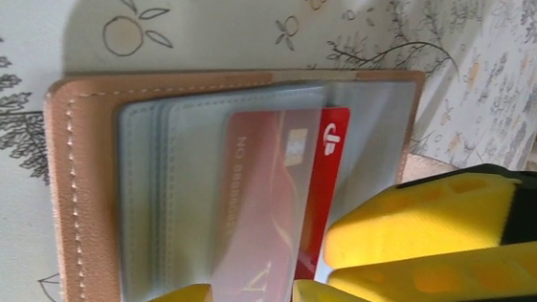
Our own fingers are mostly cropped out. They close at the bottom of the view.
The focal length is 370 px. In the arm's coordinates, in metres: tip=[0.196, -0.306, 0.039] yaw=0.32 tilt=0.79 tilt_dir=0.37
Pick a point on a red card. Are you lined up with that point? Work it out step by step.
Red card: at (272, 203)
Spot straight below the gripper: (217, 274)
Offset right in the image ~ 0.021 m
Offset up in the image ~ 0.015 m
Image right, in the arm's axes = (cos(yaw), sin(yaw)) = (cos(0.32), sin(0.32)) = (0.949, 0.315)
Image up, in the arm's axes = (-sin(yaw), cos(yaw)) = (-0.315, 0.949)
Move = offset right * image right + offset up * image up = 0.021 * (0.949, 0.315) + 0.015 * (-0.315, 0.949) = (0.015, 0.021) m
Goal = tip + move = (0.196, -0.306) + (0.015, 0.021) = (0.211, -0.285) m
Distance to move = sqrt(0.015**2 + 0.021**2) = 0.026 m
Lined up (within 0.02 m)? 0.026 >= 0.02, so no
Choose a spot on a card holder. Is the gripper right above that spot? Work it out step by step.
Card holder: at (81, 203)
Spot straight below the gripper: (217, 274)
Offset right in the image ~ -0.029 m
Offset up in the image ~ 0.033 m
Image right, in the arm's axes = (cos(yaw), sin(yaw)) = (cos(0.32), sin(0.32)) = (0.949, 0.315)
Image up, in the arm's axes = (-sin(yaw), cos(yaw)) = (-0.315, 0.949)
Move = offset right * image right + offset up * image up = -0.029 * (0.949, 0.315) + 0.033 * (-0.315, 0.949) = (-0.038, 0.022) m
Goal = tip + move = (0.196, -0.306) + (-0.038, 0.022) = (0.158, -0.284) m
Distance to move = sqrt((-0.038)**2 + 0.022**2) = 0.044 m
Lined up (within 0.02 m)? 0.044 >= 0.02, so no
